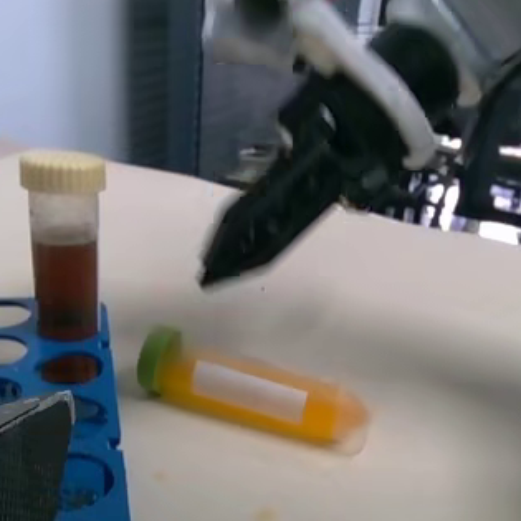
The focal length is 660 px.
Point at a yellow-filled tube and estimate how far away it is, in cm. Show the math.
Location: (248, 392)
Opposite edges: (142, 356), (364, 431)
Size in the image = √((364 - 142)² + (431 - 356)²) = 234 px
Real size ≈ 11.3 cm
Distance = focal length × real size / size in the image = 660 × 11.3 / 234 = 31.9 cm
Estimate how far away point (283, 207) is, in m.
0.30
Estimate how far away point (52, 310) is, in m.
0.28
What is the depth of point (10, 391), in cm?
26.0
